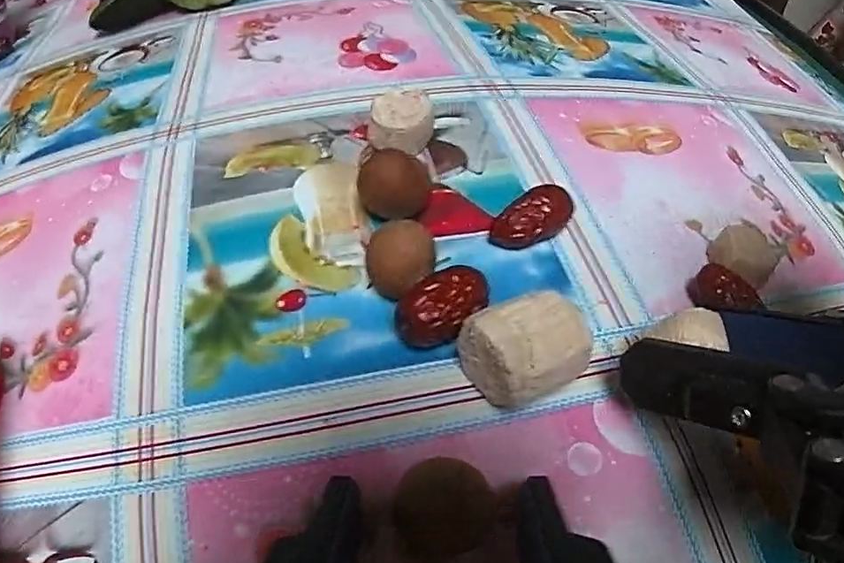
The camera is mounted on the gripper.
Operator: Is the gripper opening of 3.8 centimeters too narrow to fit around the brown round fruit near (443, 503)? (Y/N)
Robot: N
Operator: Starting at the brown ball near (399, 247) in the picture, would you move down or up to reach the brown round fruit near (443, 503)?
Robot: down
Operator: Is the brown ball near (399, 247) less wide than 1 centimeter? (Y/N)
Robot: N
